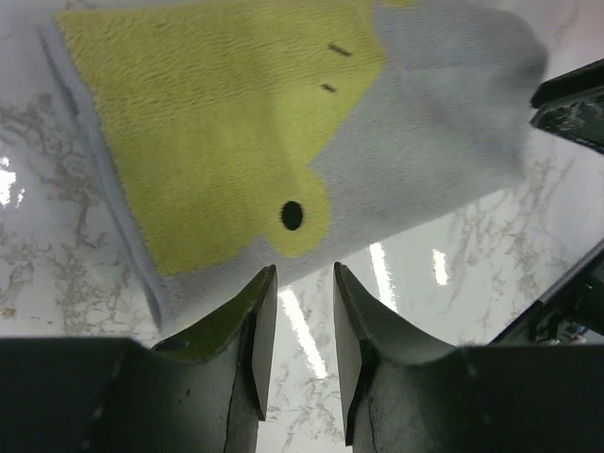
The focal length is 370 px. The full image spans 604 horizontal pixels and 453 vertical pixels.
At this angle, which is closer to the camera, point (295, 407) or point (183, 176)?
point (183, 176)

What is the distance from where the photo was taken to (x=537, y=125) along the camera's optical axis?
7.47 inches

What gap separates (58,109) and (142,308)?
0.316 ft

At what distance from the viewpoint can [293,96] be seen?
167 millimetres

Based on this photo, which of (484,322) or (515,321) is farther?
(515,321)

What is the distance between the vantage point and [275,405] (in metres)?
0.258

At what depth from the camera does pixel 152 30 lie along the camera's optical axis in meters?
0.137

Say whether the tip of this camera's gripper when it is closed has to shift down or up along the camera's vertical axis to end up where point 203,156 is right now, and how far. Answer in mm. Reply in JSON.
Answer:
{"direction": "up", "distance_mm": 49}

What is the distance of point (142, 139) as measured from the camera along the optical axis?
0.143 m

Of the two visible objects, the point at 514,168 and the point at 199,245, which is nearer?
the point at 199,245

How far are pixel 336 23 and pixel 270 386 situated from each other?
0.221 metres

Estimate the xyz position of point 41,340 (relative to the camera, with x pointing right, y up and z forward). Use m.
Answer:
(-0.026, -0.011, 0.036)

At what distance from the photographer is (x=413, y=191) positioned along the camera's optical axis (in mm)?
237

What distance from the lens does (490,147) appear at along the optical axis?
0.275m

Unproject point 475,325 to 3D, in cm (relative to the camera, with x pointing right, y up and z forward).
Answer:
(17.1, -9.9, 37.6)

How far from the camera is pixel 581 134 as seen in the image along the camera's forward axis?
185 mm

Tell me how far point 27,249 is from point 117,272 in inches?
1.40

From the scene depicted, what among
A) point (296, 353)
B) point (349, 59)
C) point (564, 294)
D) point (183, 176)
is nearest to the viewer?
point (183, 176)

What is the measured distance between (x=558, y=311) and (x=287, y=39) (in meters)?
0.486

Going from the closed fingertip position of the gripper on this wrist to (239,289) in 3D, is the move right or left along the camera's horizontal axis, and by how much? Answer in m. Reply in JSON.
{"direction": "left", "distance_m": 0.035}

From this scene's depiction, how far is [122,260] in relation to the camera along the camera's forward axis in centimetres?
17.0

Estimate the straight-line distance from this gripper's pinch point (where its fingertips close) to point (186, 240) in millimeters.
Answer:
59

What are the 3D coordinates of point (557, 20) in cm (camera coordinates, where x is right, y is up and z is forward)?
(19.0, 15.8, 27.9)

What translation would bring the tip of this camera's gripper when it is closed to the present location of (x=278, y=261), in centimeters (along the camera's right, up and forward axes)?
(-1.4, 0.0, 5.7)

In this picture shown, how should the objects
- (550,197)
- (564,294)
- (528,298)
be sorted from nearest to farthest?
(550,197), (528,298), (564,294)

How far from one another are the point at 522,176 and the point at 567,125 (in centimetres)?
15.6

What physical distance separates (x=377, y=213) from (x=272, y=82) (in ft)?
0.349
